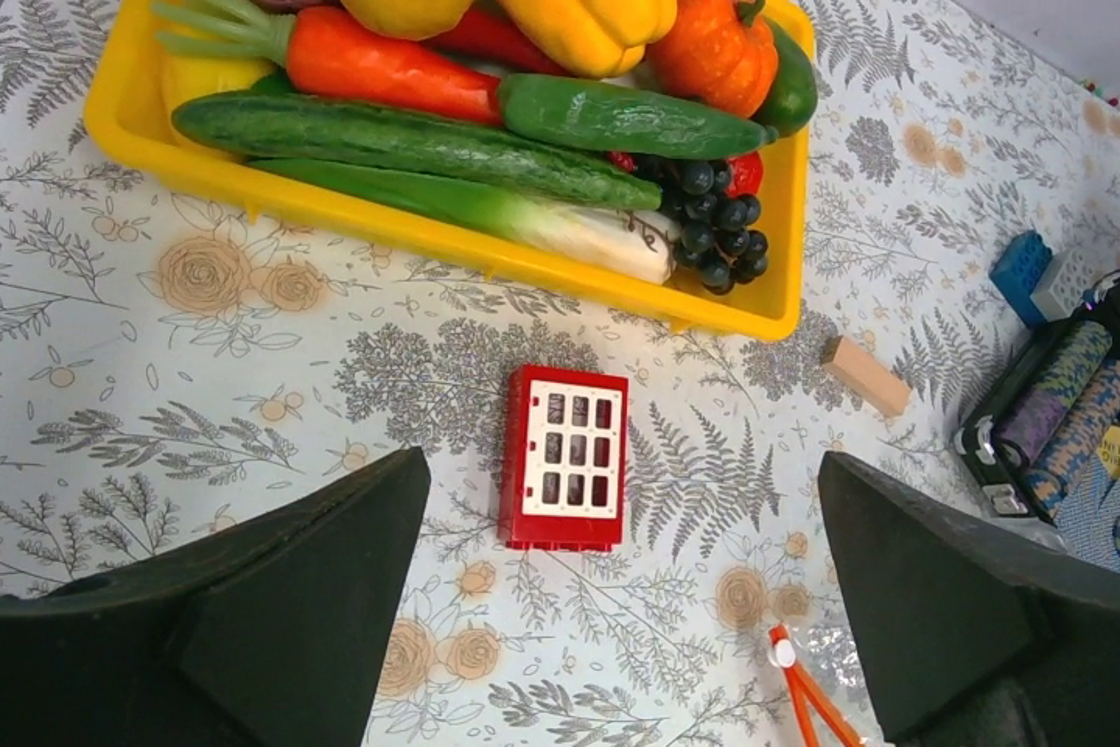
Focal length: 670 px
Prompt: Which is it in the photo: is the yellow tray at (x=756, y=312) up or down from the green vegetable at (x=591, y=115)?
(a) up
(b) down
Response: (b)

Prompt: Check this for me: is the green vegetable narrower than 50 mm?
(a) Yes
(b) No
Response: (a)

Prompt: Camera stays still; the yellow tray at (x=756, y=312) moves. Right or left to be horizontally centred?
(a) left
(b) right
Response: (a)

